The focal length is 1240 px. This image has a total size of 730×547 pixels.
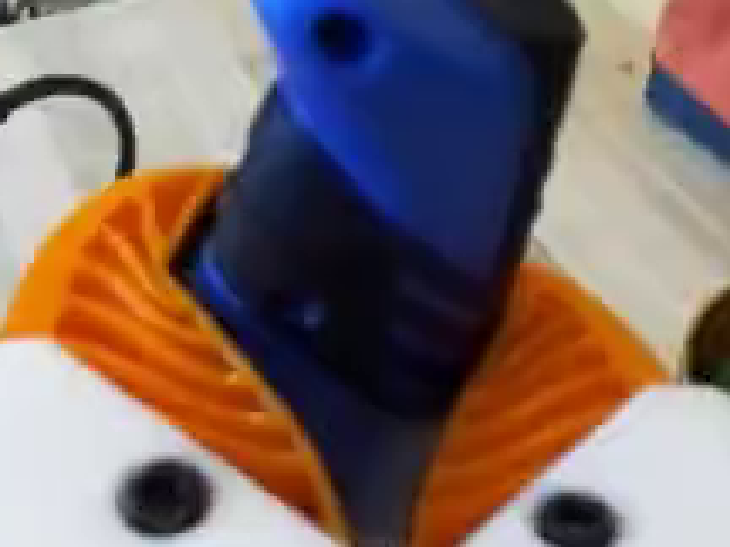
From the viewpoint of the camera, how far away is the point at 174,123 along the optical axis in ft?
2.621

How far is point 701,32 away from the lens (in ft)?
2.480

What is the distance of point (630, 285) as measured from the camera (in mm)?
680

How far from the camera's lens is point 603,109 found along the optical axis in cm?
80.1

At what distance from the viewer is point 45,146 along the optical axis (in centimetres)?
78.1

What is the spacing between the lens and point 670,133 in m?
0.782
